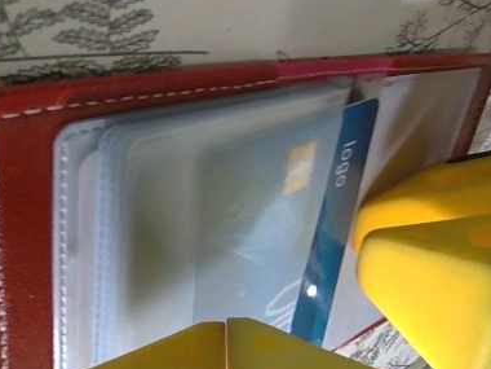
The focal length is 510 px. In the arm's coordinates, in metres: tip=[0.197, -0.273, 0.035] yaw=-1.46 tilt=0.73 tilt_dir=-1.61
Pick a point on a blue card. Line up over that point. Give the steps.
Blue card: at (336, 224)
Going straight down, the gripper lands at: (192, 312)
Offset right in the image ≈ 0.050 m
Offset up in the image ≈ -0.007 m (measured in the arm's xy plane; from this camera angle, the point appears above the landing spot)
Image right, in the arm's axes = (cos(yaw), sin(yaw)) = (cos(-1.46), sin(-1.46)) = (0.111, -0.994)
Image up, in the arm's axes = (-sin(yaw), cos(yaw)) = (0.994, 0.111)
Move = offset right × image right + offset up × image up = 0.050 × (0.111, -0.994) + (-0.007) × (0.994, 0.111) = (-0.001, -0.050) m
Goal = tip + move = (0.197, -0.273) + (-0.001, -0.050) = (0.196, -0.323) m
Length of the move = √((-0.001)² + (-0.050)²) = 0.050 m
Lined up before the move (within 0.02 m)? 0.050 ≥ 0.02, so no
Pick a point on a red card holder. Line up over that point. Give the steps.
Red card holder: at (21, 237)
Going straight down, the gripper lands at: (192, 312)
Offset right in the image ≈ -0.025 m
Offset up in the image ≈ 0.028 m
Image right, in the arm's axes = (cos(yaw), sin(yaw)) = (cos(-1.46), sin(-1.46)) = (0.111, -0.994)
Image up, in the arm's axes = (-sin(yaw), cos(yaw)) = (0.994, 0.111)
Move = offset right × image right + offset up × image up = -0.025 × (0.111, -0.994) + 0.028 × (0.994, 0.111) = (0.025, 0.028) m
Goal = tip + move = (0.197, -0.273) + (0.025, 0.028) = (0.222, -0.245) m
Length of the move = √(0.025² + 0.028²) = 0.038 m
Lined up before the move (within 0.02 m)? 0.038 ≥ 0.02, so no
